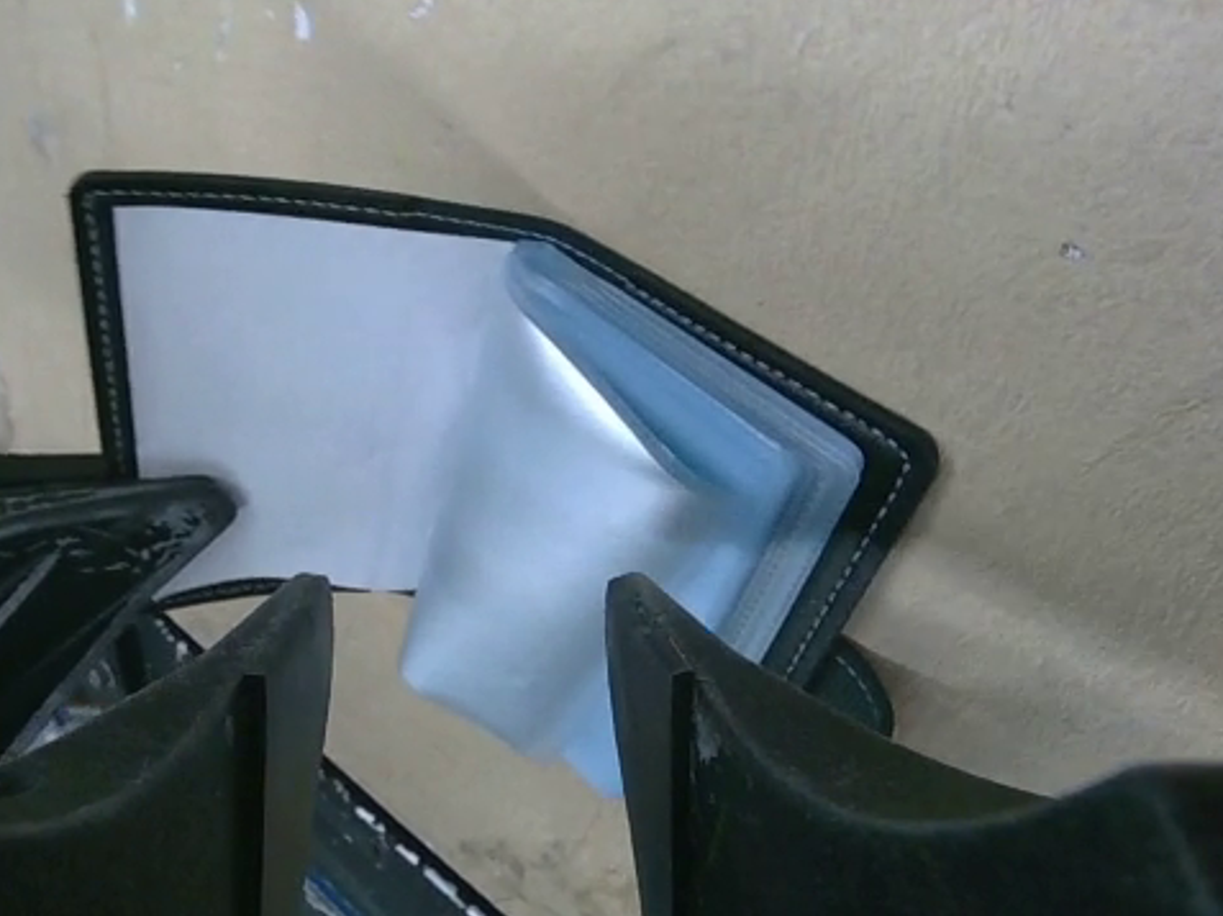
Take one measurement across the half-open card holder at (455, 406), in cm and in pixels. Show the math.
True span ≈ 14.1 cm
Opposite edges: (83, 279), (838, 625)
Span in the image = √((838 - 83)² + (625 - 279)²) = 831 px
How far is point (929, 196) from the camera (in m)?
0.131
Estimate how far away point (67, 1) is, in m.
0.271
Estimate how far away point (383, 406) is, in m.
0.200
